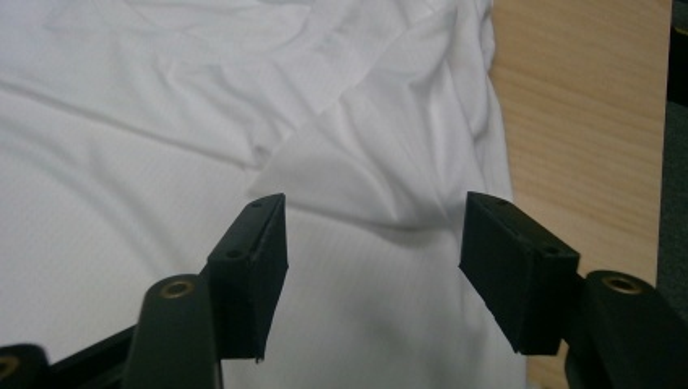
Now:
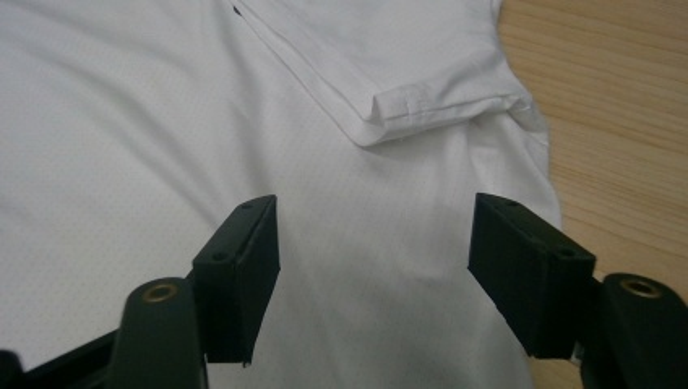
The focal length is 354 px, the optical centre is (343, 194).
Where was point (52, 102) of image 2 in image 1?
[40, 157]
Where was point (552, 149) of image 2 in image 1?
hidden
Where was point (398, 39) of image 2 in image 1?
[385, 105]
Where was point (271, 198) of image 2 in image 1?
on the gripper
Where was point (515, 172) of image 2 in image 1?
hidden
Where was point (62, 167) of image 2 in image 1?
[47, 228]
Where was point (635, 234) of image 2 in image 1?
hidden
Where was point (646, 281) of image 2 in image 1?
on the gripper
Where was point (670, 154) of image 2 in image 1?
[634, 238]
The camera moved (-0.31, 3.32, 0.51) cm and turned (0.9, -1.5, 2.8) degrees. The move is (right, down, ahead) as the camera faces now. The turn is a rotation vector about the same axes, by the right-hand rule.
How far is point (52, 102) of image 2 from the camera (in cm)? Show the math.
In image 1: (40, 157)
Lens distortion: small
Without the rotation = (40, 157) rotated by (-0.9, 1.5, -2.8) degrees = (55, 178)
Disparity in y = 178 - 102 = 76 px
Pixels from centre = 178 - 194 = -16 px
Depth = (focal length * move down - pixels from centre * move ahead) / disparity = (354 * 3.32 - (-16) * 0.51) / 76 = (1175.28 - (-8.16)) / 76 = 1183.44 / 76 = 15.6 cm
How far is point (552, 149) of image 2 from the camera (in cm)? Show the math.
In image 1: hidden, so can't triangulate
Depth by eye ≈ 15.2 cm
